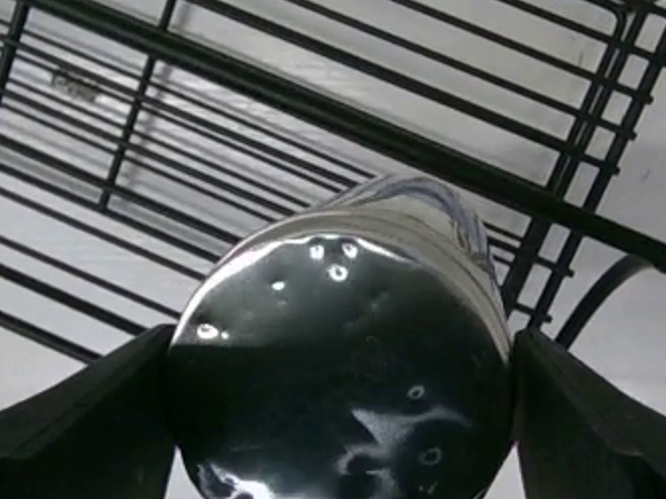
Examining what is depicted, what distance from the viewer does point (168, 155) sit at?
0.425 meters

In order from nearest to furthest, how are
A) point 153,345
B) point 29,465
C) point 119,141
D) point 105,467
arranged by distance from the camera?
point 29,465, point 105,467, point 153,345, point 119,141

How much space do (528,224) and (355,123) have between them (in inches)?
10.01

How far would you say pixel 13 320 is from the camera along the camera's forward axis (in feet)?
0.903

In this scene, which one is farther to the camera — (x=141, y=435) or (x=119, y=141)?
(x=119, y=141)

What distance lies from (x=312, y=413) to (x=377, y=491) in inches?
0.67

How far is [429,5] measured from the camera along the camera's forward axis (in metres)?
0.387

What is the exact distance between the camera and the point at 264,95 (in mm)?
166

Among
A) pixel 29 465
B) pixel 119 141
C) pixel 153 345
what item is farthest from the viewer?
pixel 119 141

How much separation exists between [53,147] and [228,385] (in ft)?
1.127

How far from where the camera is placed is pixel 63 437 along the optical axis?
95 millimetres

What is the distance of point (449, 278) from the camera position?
123mm

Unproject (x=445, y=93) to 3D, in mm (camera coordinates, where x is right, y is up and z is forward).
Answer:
(57, 78, 394)

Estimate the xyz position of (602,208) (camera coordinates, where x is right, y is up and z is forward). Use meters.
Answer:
(0.136, 0.021, 0.391)

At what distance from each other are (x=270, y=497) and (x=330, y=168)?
0.955 feet

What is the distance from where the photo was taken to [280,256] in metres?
0.125

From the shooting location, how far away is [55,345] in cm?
27.5

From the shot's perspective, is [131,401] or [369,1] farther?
[369,1]

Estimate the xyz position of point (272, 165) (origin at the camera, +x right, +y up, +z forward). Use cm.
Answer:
(-3.1, 4.4, 41.6)

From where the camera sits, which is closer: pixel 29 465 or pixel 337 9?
pixel 29 465

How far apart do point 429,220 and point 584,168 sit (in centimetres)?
26.6

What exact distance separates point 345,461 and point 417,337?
24 millimetres

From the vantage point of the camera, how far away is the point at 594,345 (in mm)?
405
